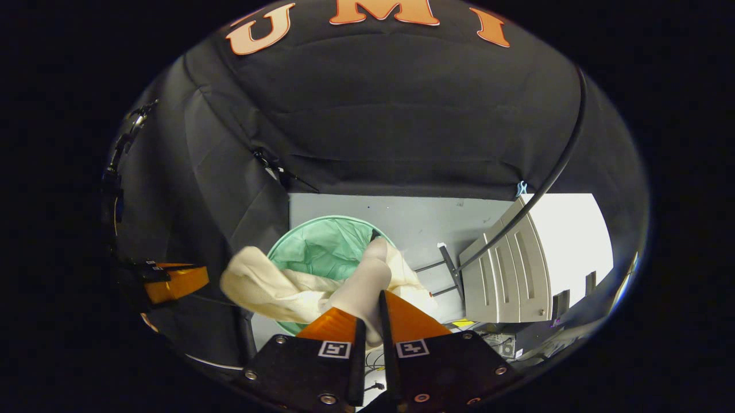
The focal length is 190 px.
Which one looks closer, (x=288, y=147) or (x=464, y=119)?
(x=464, y=119)

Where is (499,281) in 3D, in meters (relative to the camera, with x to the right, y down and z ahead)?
(0.423, 0.259, 0.439)

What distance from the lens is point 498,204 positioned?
3.172 ft

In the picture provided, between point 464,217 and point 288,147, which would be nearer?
point 288,147

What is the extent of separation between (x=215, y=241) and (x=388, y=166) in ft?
3.084

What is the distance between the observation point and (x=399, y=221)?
977 mm

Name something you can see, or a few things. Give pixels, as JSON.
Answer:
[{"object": "cream cloth garment", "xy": [298, 287]}, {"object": "round mint-green mesh hamper", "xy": [321, 249]}]

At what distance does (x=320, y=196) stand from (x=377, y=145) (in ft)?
1.704

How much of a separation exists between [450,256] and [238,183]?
44.09 inches

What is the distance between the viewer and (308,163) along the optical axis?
2.815ft

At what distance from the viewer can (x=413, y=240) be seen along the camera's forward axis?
90.8cm

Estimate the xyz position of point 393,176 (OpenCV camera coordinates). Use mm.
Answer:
(126, -197, 918)

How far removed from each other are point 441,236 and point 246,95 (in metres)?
1.206

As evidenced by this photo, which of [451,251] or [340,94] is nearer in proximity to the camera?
[340,94]

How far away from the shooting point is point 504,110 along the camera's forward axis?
491mm

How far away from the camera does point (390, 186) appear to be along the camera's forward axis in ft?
3.204

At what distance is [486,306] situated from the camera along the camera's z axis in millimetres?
473

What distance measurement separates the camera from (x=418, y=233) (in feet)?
3.040
